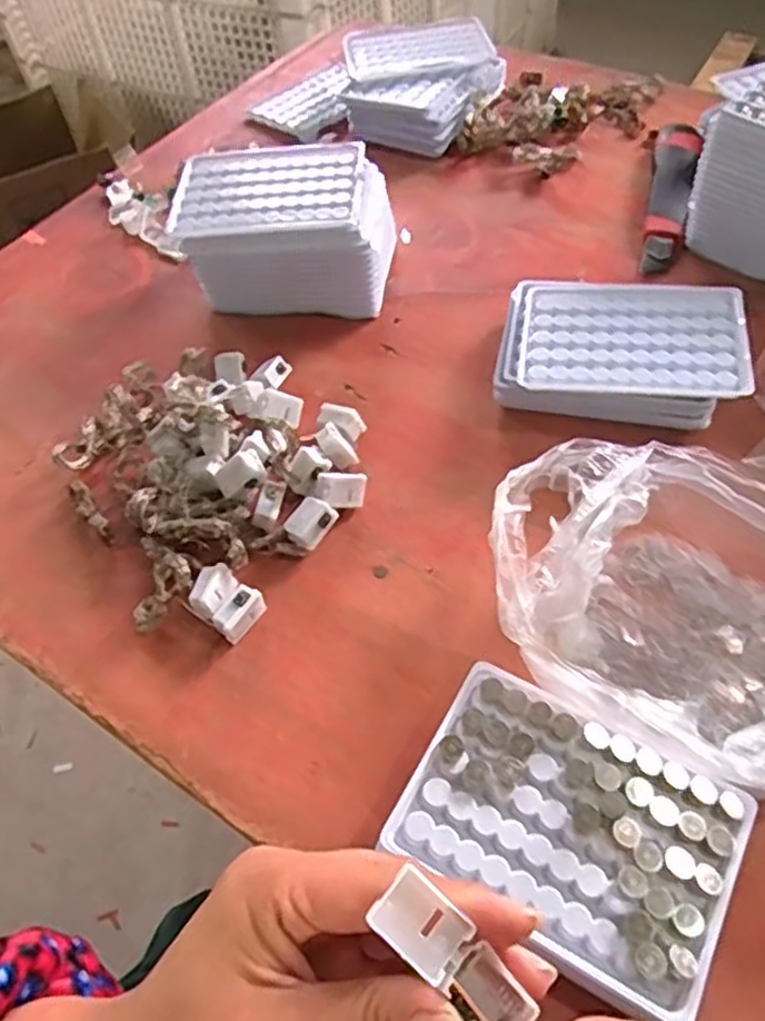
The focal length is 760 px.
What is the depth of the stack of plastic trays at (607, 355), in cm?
47.7
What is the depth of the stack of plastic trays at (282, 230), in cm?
54.9
